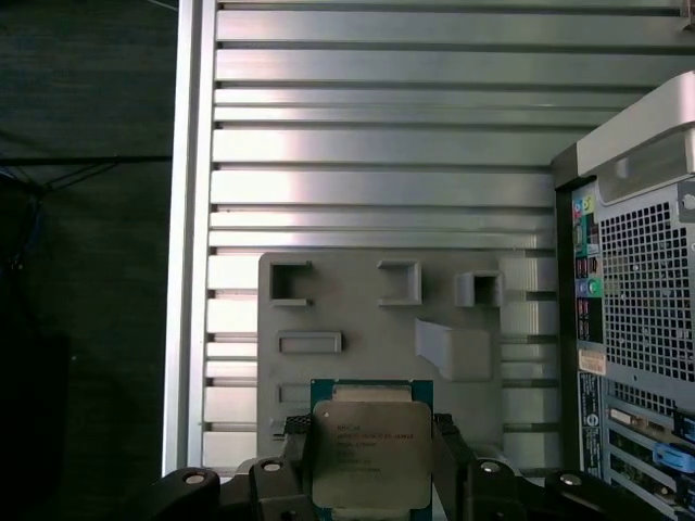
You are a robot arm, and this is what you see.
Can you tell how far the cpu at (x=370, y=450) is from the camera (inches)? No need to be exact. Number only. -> 6
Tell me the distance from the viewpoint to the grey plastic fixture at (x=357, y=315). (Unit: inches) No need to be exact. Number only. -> 15
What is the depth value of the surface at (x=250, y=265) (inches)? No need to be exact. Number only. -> 16
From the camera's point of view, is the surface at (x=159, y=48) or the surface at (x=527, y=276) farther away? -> surface at (x=159, y=48)
